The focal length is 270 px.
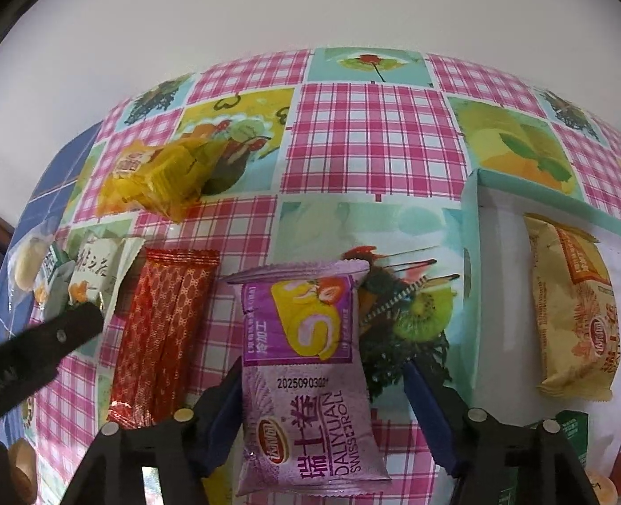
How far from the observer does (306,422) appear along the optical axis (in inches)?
3.08

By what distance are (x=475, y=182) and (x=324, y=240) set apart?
89 mm

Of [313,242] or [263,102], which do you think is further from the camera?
[263,102]

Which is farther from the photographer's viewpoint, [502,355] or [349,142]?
[349,142]

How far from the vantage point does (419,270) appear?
0.137 metres

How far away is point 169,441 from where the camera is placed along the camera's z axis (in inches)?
2.23

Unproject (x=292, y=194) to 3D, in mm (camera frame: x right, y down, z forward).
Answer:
(-12, -37, 170)

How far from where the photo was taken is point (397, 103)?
0.193 m

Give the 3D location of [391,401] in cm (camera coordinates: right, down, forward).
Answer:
(3.8, 6.9, 11.0)

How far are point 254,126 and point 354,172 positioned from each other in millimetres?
97

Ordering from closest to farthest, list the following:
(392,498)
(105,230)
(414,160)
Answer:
(392,498)
(414,160)
(105,230)

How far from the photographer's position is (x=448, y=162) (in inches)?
6.39

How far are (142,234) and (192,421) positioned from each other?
164mm

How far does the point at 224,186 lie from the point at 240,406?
147 mm

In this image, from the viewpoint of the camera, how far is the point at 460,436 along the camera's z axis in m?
0.057

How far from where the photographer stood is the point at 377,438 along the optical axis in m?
0.102

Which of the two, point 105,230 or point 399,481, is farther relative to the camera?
point 105,230

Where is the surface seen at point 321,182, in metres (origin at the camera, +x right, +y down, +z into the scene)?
(0.007, -0.044, 0.170)

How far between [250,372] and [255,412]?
15 mm

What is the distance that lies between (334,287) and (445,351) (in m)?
0.068

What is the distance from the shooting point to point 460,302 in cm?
12.5

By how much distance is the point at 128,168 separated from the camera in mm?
147

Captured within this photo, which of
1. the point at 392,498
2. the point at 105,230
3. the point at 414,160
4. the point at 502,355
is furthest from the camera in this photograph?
the point at 105,230
